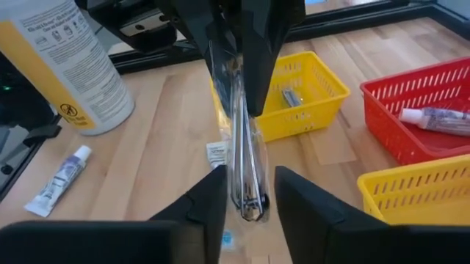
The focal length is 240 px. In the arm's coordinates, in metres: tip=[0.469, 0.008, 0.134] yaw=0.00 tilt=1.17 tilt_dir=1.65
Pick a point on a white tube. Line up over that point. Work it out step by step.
White tube: at (40, 206)
Where the gripper would land: (255, 173)
Gap right in the image ≈ -0.283 m
Gap up in the image ≈ 0.085 m, ignoring height (the point only appears below the landing spot because of the viewpoint)
Image right, in the arm's axes = (cos(yaw), sin(yaw)) = (cos(0.00), sin(0.00)) = (1.000, 0.000)
Image up, in the arm's axes = (-sin(yaw), cos(yaw)) = (0.000, 1.000)
Move = gap right × image right + gap up × image up = -0.283 × (1.000, 0.000) + 0.085 × (0.000, 1.000) = (-0.283, 0.085) m
Goal = tip + move = (0.469, 0.008) + (-0.283, 0.085) = (0.186, 0.093) m
Length of the move = √((-0.283)² + 0.085²) = 0.295 m
Lined up already (within 0.02 m)? 0.295 ≥ 0.02, so no
